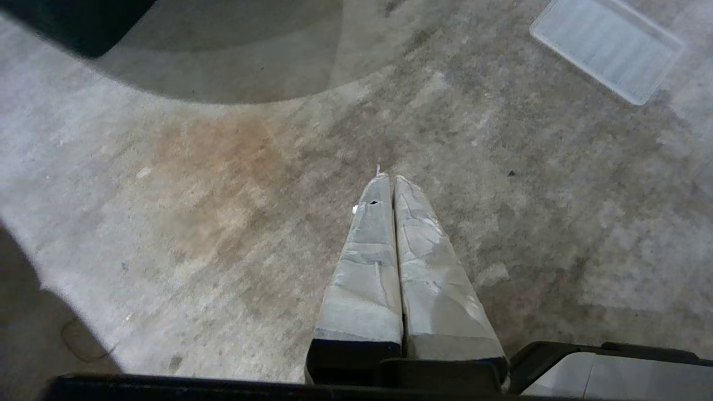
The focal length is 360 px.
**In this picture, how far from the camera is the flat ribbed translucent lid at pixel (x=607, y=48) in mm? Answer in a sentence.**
The camera sees the flat ribbed translucent lid at pixel (x=607, y=48) at a depth of 720 millimetres.

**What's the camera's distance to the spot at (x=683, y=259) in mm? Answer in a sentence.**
The picture puts the spot at (x=683, y=259) at a depth of 631 millimetres.

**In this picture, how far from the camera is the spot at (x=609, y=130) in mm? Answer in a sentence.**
The scene depth at the spot at (x=609, y=130) is 682 millimetres.

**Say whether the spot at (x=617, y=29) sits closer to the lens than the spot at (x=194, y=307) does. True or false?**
false

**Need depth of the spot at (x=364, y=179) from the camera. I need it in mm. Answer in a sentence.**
Relative to the camera, the spot at (x=364, y=179) sits at a depth of 654 millimetres.

